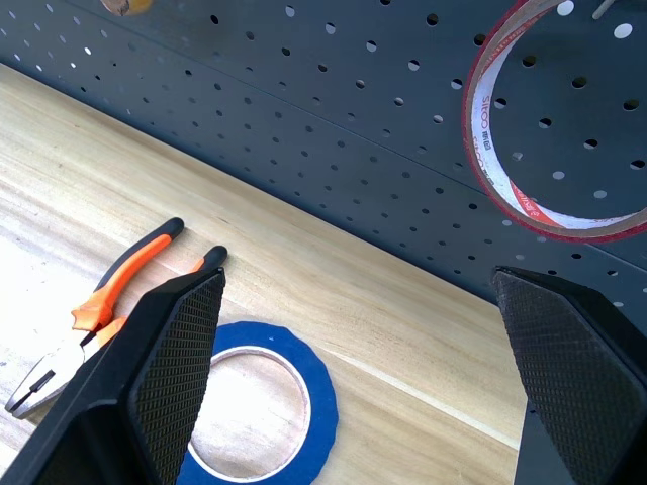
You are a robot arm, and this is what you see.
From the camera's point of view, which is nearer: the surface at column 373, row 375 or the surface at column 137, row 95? The surface at column 373, row 375, I think.
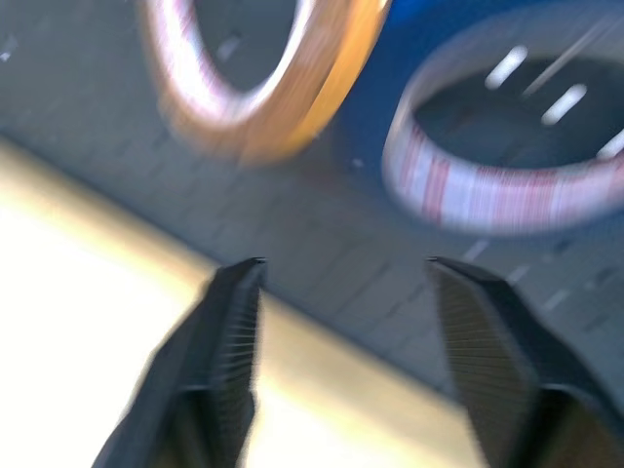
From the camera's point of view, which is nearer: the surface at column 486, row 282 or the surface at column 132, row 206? The surface at column 486, row 282, I think.
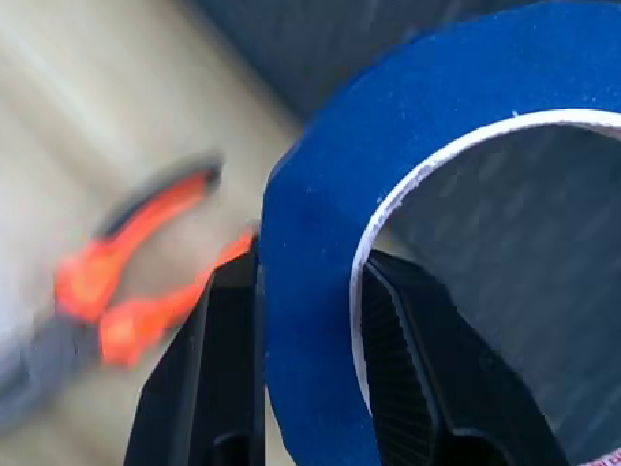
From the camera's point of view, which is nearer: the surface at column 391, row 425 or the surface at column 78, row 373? The surface at column 391, row 425, I think.
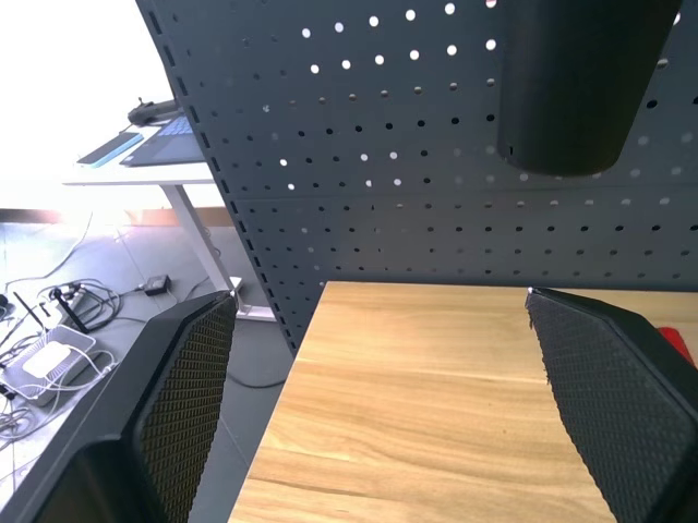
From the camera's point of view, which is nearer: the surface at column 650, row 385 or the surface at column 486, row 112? The surface at column 650, row 385, I think.
